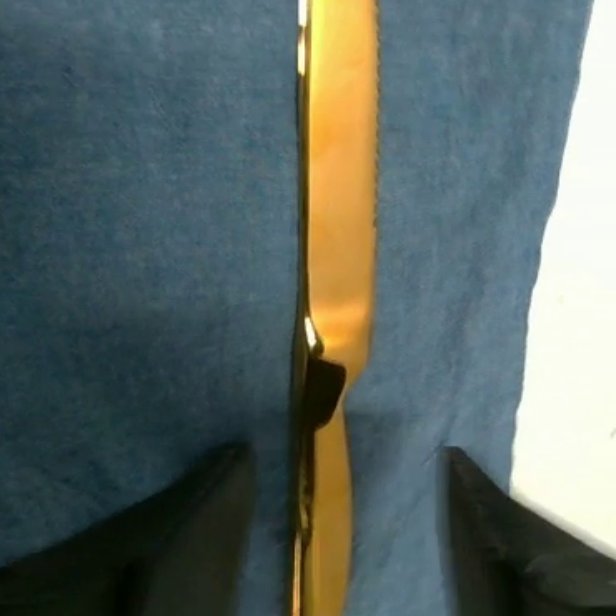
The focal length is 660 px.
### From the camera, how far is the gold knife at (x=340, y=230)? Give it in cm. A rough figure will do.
Approx. 14 centimetres.

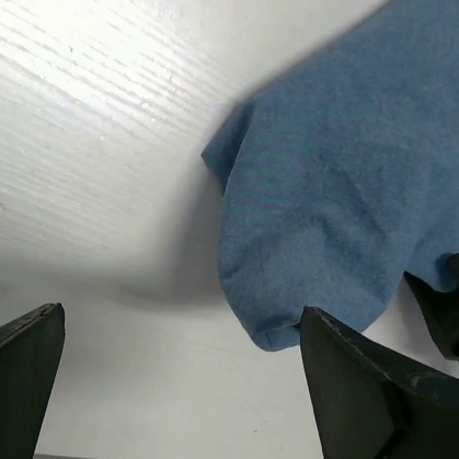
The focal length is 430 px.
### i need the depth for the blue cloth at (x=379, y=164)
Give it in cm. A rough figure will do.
Approx. 24 centimetres.

